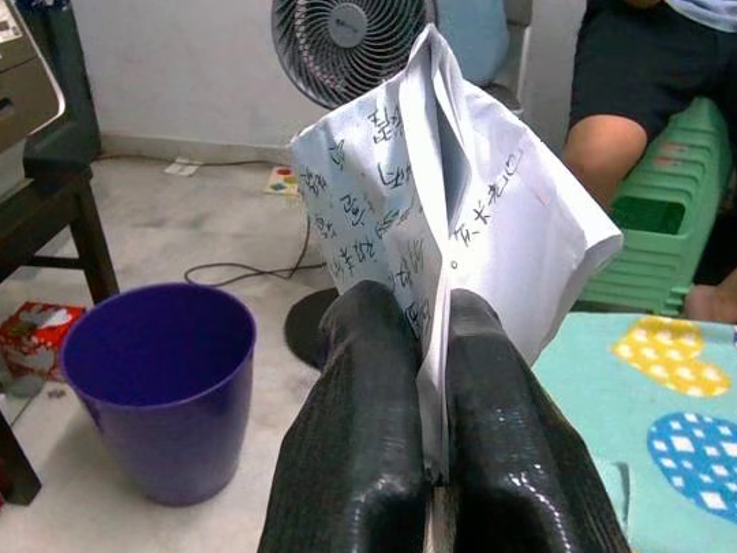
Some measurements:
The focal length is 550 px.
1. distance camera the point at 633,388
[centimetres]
60.2 centimetres
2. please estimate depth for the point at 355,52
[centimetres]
84.7 centimetres
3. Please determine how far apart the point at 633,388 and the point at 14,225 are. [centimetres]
85.2 centimetres
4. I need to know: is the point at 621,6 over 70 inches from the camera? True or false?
False
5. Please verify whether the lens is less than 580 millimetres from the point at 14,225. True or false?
False
